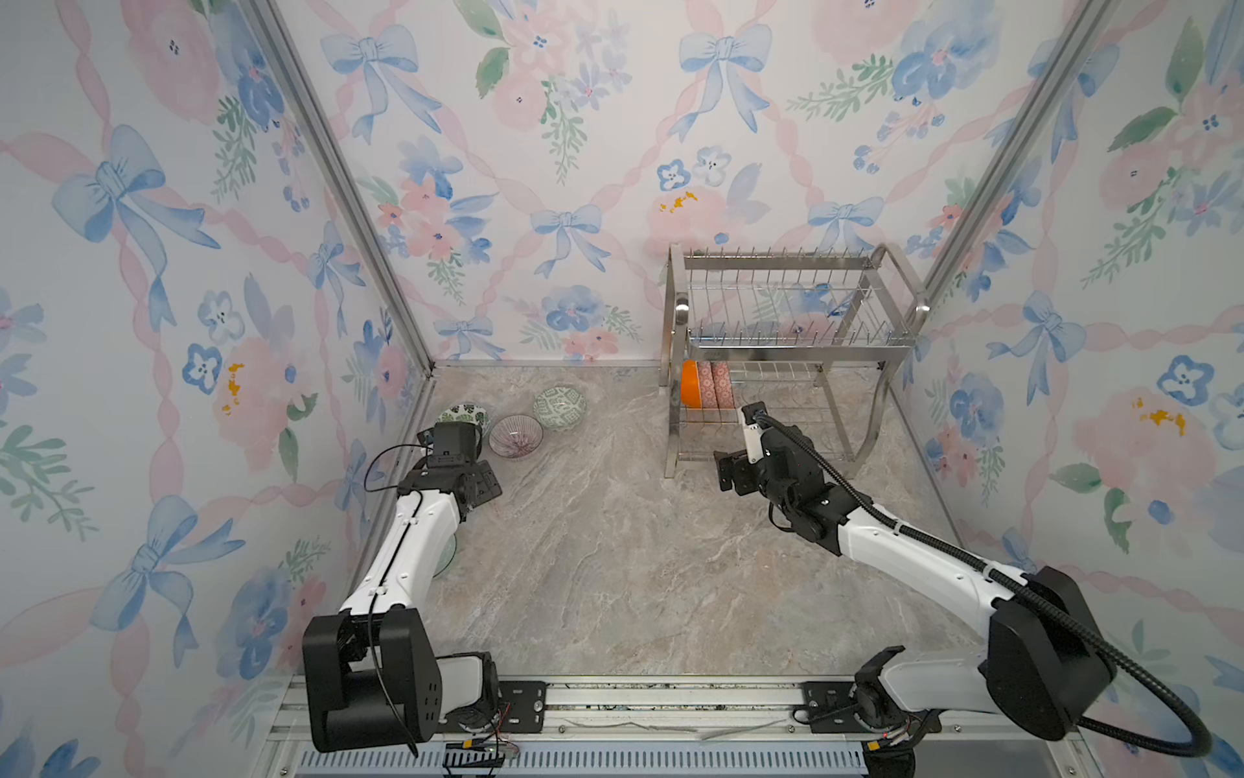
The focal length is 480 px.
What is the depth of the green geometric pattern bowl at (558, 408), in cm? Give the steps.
Edges: (541, 390), (576, 426)
Physical size ≈ 11.3 cm
Apparent size = √((576 - 541)² + (426 - 390)²) = 50 px
Distance from the camera = focal length · physical size / apparent size = 480 · 11.3 / 50 = 108.5 cm
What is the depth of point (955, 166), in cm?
89.8
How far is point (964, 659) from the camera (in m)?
0.532
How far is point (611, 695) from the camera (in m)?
0.780
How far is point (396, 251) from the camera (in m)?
1.023
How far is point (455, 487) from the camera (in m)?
0.602
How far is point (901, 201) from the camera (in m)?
0.943
